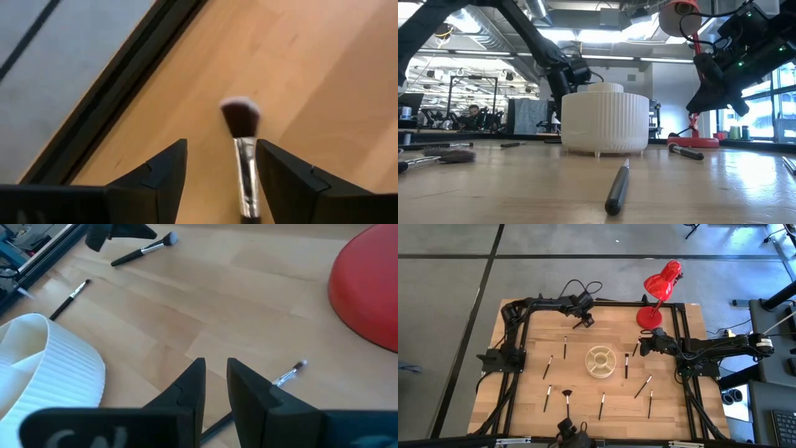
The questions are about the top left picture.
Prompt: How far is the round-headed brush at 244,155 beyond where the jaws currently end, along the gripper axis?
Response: 12 mm

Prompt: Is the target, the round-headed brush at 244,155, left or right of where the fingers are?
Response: right

